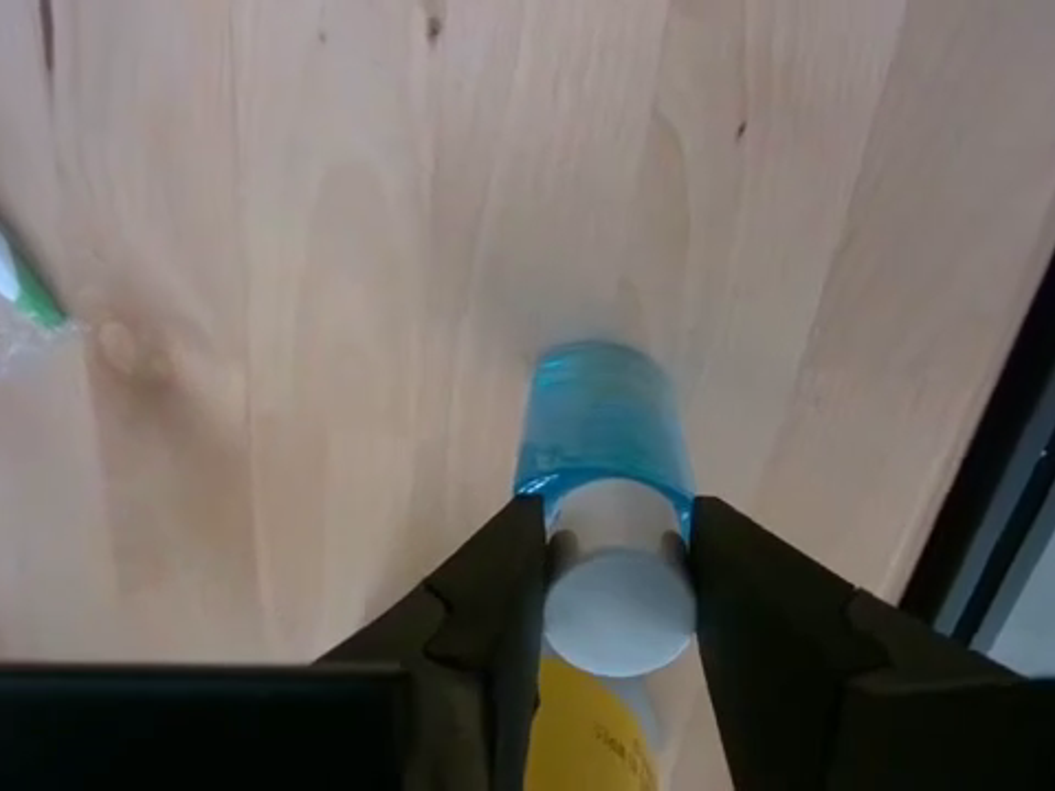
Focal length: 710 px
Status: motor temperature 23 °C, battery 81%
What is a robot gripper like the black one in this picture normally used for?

Grasping and moving objects

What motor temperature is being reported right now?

The motor temperature is 23 °C.

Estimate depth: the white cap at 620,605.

about 9.7 cm

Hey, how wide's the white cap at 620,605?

about 1.7 cm

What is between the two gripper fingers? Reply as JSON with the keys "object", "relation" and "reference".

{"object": "white cap", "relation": "between", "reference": "gripper fingers"}

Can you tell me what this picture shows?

A black gripper closes around the white top of a translucent blue bottle-like container on a pale wooden surface, with a yellow object below it and a bit of green and white at the left edge.

